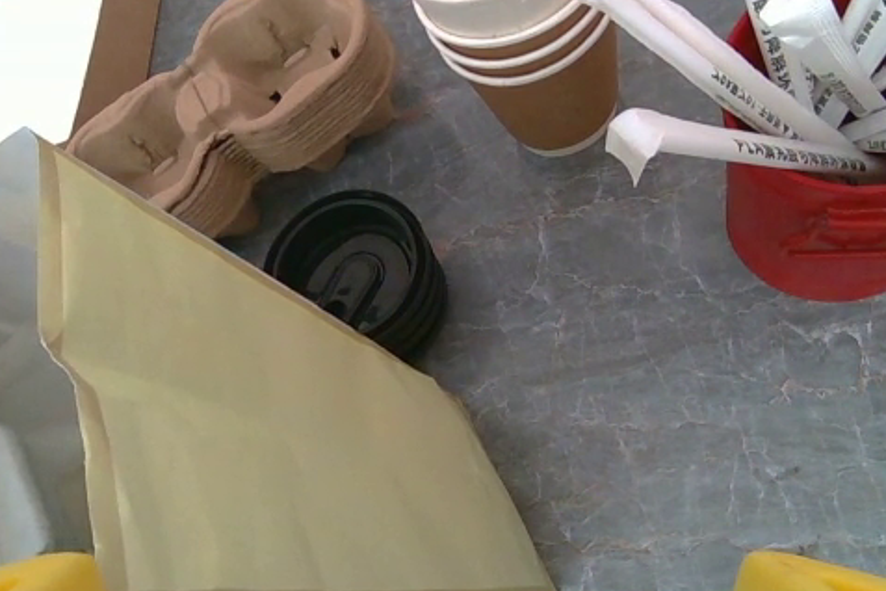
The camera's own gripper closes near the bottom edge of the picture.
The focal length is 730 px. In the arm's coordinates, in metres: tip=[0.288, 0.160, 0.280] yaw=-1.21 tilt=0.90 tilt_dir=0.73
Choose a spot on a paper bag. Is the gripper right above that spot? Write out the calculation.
Paper bag: at (277, 474)
Spot straight below the gripper: (659, 589)
Error right in the image ≈ -0.054 m
Error up in the image ≈ 0.023 m
Image right, in the arm's axes = (cos(yaw), sin(yaw)) = (cos(-1.21), sin(-1.21)) = (0.353, -0.936)
Image up, in the arm's axes = (-sin(yaw), cos(yaw)) = (0.936, 0.353)
Move = error right × image right + error up × image up = -0.054 × (0.353, -0.936) + 0.023 × (0.936, 0.353) = (0.002, 0.059) m
Goal = tip + move = (0.288, 0.160) + (0.002, 0.059) = (0.290, 0.219) m
Length of the move = √(0.002² + 0.059²) = 0.059 m
Lined up (within 0.02 m)? 0.059 ≥ 0.02, so no
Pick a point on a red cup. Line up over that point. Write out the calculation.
Red cup: at (829, 242)
Spot straight below the gripper: (659, 589)
Error right in the image ≈ 0.082 m
Error up in the image ≈ 0.118 m
Image right, in the arm's axes = (cos(yaw), sin(yaw)) = (cos(-1.21), sin(-1.21)) = (0.353, -0.936)
Image up, in the arm's axes = (-sin(yaw), cos(yaw)) = (0.936, 0.353)
Move = error right × image right + error up × image up = 0.082 × (0.353, -0.936) + 0.118 × (0.936, 0.353) = (0.139, -0.035) m
Goal = tip + move = (0.288, 0.160) + (0.139, -0.035) = (0.427, 0.125) m
Length of the move = √(0.139² + (-0.035)²) = 0.143 m
Lined up to begin with (within 0.02 m)? 0.143 ≥ 0.02, so no
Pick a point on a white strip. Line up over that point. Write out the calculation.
White strip: at (639, 132)
Spot straight below the gripper: (659, 589)
Error right in the image ≈ 0.029 m (measured parallel to the ground, though from here the point appears left of the landing spot)
Error up in the image ≈ 0.113 m
Image right, in the arm's axes = (cos(yaw), sin(yaw)) = (cos(-1.21), sin(-1.21)) = (0.353, -0.936)
Image up, in the arm's axes = (-sin(yaw), cos(yaw)) = (0.936, 0.353)
Move = error right × image right + error up × image up = 0.029 × (0.353, -0.936) + 0.113 × (0.936, 0.353) = (0.116, 0.013) m
Goal = tip + move = (0.288, 0.160) + (0.116, 0.013) = (0.404, 0.173) m
Length of the move = √(0.116² + 0.013²) = 0.117 m
Lined up to begin with (within 0.02 m)? 0.117 ≥ 0.02, so no
